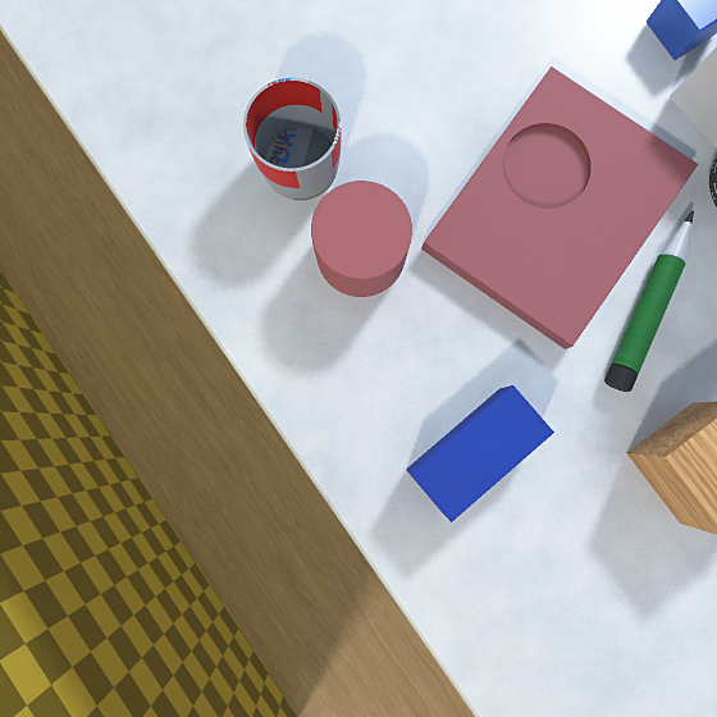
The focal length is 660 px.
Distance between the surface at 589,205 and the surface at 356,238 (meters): 0.127
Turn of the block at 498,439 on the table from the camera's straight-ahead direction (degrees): 50
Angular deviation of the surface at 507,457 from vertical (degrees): 90
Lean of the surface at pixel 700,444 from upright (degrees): 90
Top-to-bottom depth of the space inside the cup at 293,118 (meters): 0.045
